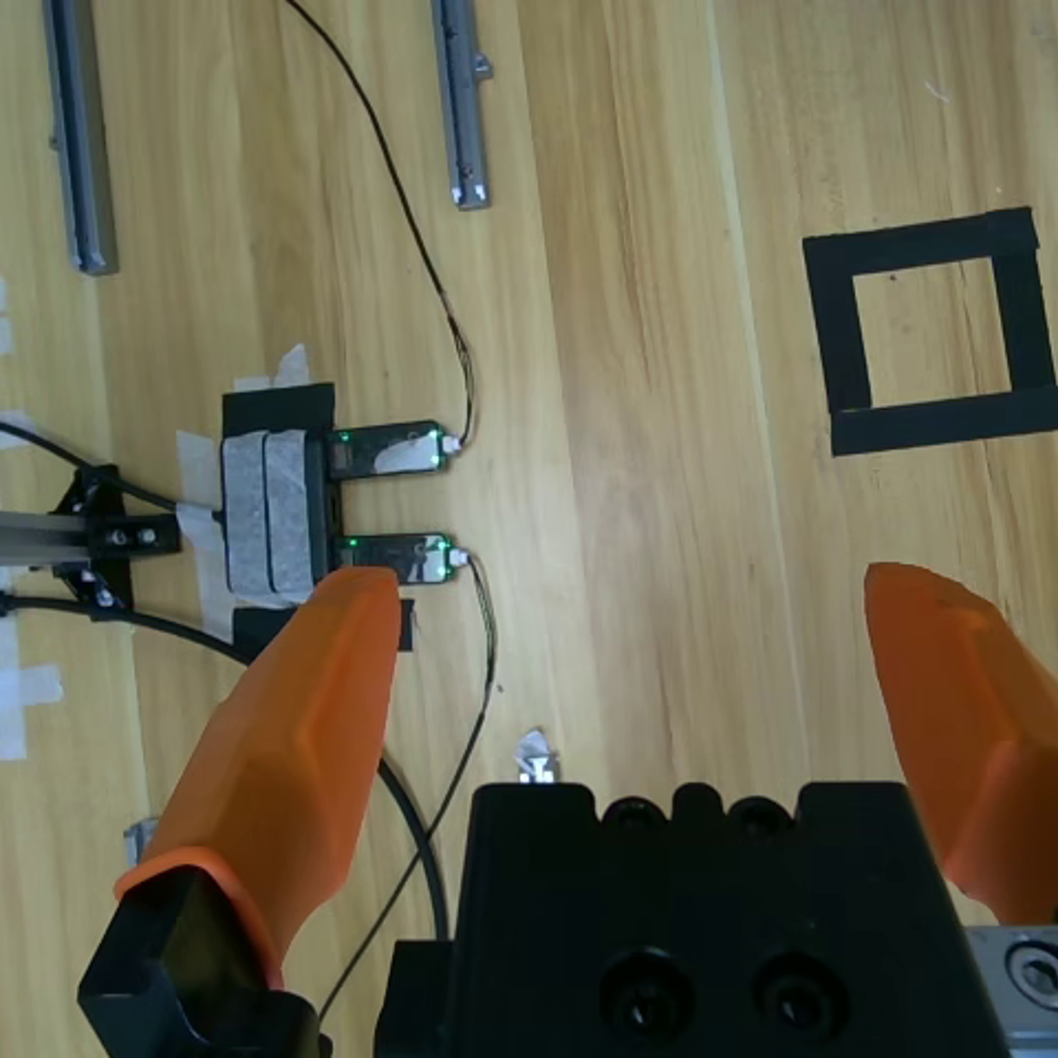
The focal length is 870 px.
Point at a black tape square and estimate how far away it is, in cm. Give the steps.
Location: (1003, 236)
Opposite edges: (820, 349), (1045, 318)
Span in pixels = sqrt((1045 - 820)^2 + (349 - 318)^2) = 227 px
True span ≈ 10.2 cm
Distance from the camera = focal length * true span / span in pixels = 870 * 10.2 / 227 = 39.1 cm
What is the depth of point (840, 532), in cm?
39.3
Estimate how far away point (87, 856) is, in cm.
42.0
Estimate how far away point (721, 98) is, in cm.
40.1
